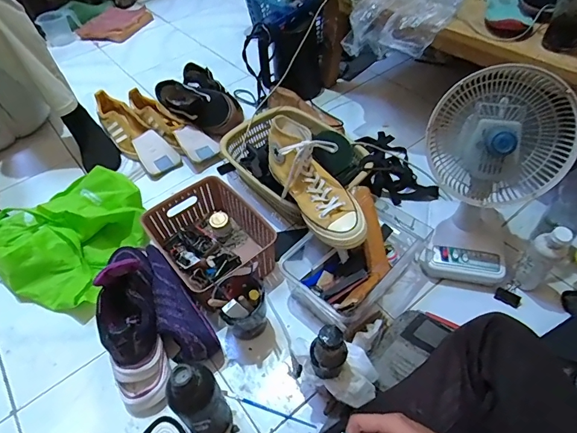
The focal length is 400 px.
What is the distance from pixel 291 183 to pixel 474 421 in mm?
454

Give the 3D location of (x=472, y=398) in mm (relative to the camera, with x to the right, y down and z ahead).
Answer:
(222, 220, 482)

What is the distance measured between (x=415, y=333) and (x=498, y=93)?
1.345 feet

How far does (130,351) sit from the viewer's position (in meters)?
0.621

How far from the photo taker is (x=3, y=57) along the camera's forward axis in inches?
33.42

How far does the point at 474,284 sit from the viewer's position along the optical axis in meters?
0.739

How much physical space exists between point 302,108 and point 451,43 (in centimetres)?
38.6

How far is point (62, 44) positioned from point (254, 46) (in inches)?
37.21

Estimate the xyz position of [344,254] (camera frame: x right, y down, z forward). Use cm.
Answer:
(10.8, 7.2, 76.3)

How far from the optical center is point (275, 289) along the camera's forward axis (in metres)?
0.786

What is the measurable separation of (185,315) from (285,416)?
0.230 meters

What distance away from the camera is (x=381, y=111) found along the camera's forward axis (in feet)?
3.646

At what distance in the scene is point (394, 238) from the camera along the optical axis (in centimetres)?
78.4

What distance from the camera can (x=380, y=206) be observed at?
79.2 centimetres

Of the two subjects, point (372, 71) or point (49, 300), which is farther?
point (372, 71)

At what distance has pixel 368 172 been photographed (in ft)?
2.740

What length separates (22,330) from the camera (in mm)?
763

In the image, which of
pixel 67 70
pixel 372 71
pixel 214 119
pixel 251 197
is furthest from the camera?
pixel 67 70

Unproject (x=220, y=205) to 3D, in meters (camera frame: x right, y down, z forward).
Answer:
(-0.151, -0.024, 0.886)

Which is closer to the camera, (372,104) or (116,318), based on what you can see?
(116,318)

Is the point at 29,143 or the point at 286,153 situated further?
the point at 29,143

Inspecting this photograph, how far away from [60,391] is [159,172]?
0.523m

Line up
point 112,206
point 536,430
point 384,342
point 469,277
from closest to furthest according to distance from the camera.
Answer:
point 536,430
point 384,342
point 469,277
point 112,206
